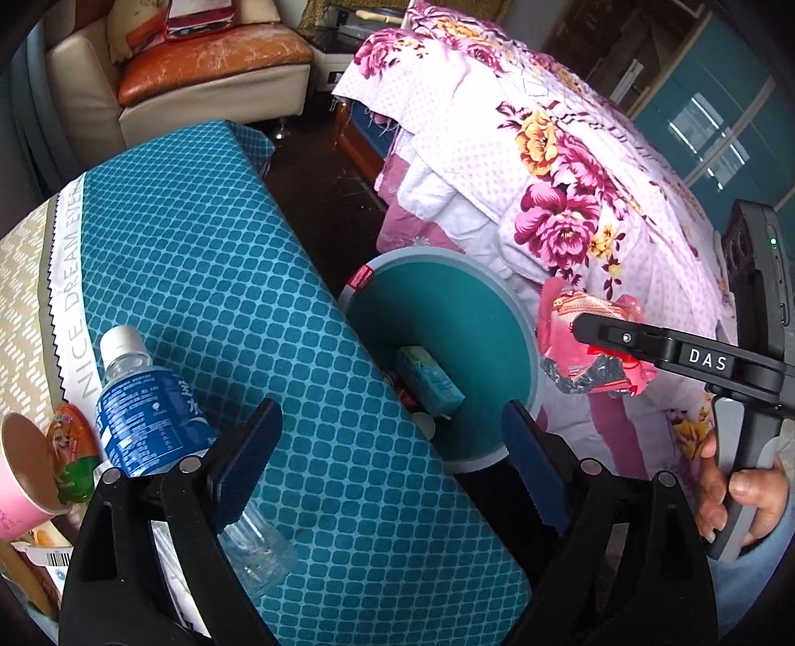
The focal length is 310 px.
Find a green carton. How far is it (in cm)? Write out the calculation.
Location: (433, 380)
Opposite edges: (399, 348), (453, 413)
Size in the image = sqrt((453 - 399)^2 + (413 - 348)^2) = 85 px
Actual size: about 13.1 cm
Distance = focal length * actual size / size in the image = 310 * 13.1 / 85 = 47.8 cm
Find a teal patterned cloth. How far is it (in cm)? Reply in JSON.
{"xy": [249, 249], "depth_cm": 21.1}
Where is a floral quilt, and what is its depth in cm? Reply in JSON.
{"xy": [572, 174], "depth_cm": 30.6}
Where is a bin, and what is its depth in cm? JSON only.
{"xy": [522, 320], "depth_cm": 33.3}
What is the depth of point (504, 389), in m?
0.350
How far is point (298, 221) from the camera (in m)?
0.899
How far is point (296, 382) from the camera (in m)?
0.185
